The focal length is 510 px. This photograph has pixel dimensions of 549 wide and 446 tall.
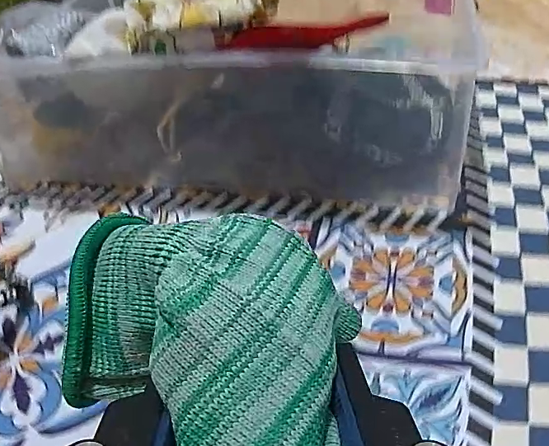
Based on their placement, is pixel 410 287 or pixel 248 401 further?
pixel 410 287

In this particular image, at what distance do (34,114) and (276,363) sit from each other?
0.661 ft

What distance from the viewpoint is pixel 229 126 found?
21.2cm

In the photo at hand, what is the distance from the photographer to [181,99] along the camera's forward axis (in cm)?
20.8

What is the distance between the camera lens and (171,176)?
0.804ft

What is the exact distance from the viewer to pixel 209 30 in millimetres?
189

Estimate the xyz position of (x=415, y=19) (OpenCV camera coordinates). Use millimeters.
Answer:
(92, -131, 302)

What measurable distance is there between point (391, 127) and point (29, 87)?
6.63 inches

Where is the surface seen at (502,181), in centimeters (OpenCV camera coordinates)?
(11.0, -2.0, 22.8)

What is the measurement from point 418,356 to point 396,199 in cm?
7.5

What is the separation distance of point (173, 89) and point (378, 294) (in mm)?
117

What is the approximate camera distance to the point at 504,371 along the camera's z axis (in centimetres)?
15.7

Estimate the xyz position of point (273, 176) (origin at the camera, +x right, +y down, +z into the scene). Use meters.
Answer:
(-0.001, -0.021, 0.227)

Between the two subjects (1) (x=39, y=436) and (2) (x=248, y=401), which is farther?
(1) (x=39, y=436)

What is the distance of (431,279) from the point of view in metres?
0.192

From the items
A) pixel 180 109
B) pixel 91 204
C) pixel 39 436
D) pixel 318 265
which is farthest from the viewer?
pixel 91 204

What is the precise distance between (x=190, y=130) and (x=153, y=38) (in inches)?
1.73

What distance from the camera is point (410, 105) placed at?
181mm

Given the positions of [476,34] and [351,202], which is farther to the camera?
[351,202]

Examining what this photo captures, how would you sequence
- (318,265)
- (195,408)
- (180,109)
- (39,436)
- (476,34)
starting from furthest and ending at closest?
(180,109)
(476,34)
(39,436)
(318,265)
(195,408)

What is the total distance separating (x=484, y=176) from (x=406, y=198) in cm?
4.9

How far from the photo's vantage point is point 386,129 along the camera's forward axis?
0.192 metres

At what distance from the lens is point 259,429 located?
88 mm
